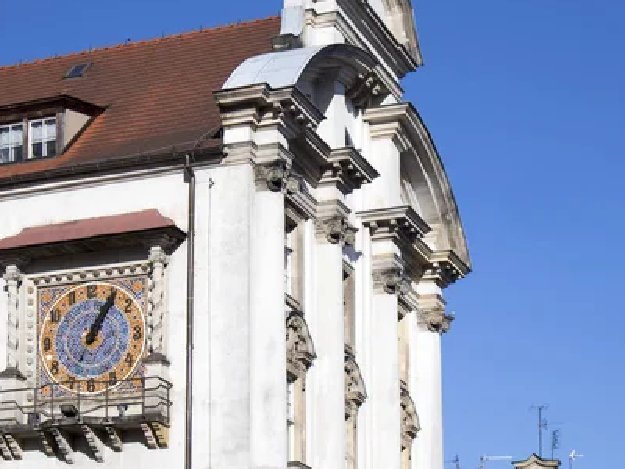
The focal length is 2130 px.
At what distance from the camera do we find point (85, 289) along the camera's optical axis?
4442 centimetres

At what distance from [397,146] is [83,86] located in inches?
303

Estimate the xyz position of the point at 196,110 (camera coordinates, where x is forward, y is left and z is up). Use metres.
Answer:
(46.00, 2.52, 2.68)

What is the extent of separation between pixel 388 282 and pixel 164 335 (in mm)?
8194

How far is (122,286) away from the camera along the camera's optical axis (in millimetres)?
44110

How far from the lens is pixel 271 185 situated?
143 ft

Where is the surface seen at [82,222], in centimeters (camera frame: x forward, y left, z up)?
(4466, 483, 25)

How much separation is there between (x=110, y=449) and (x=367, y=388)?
797 centimetres

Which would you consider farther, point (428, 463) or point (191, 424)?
point (428, 463)

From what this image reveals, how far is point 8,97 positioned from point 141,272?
8.58 metres

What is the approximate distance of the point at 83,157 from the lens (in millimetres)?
45619

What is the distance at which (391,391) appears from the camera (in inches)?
1951

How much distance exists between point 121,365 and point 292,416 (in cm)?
392

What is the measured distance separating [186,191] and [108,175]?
1902 millimetres

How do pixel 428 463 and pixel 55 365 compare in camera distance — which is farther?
pixel 428 463

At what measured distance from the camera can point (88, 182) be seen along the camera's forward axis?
44967 mm

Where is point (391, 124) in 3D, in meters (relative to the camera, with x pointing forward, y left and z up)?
(50.87, -1.88, 2.63)

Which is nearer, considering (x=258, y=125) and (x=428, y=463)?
(x=258, y=125)

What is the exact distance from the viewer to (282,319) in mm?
43195

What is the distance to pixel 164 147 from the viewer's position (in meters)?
44.4

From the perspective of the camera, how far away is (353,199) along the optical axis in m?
49.7
